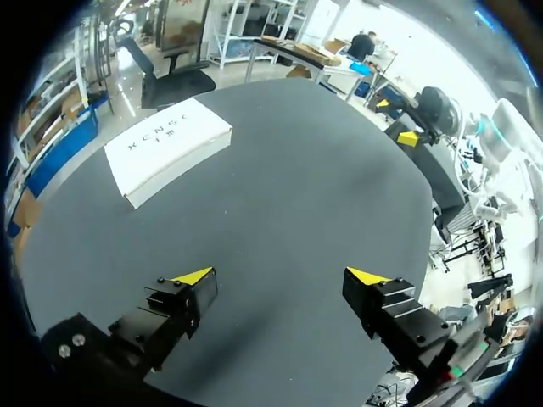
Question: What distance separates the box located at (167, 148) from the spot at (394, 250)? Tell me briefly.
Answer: Approximately 43.9 centimetres.

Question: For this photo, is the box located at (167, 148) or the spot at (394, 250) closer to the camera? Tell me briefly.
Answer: Going with the box located at (167, 148).

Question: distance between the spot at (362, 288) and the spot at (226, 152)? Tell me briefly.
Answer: About 29.0 centimetres apart.

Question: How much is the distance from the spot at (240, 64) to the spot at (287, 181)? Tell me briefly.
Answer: Roughly 307.8 centimetres in a straight line.

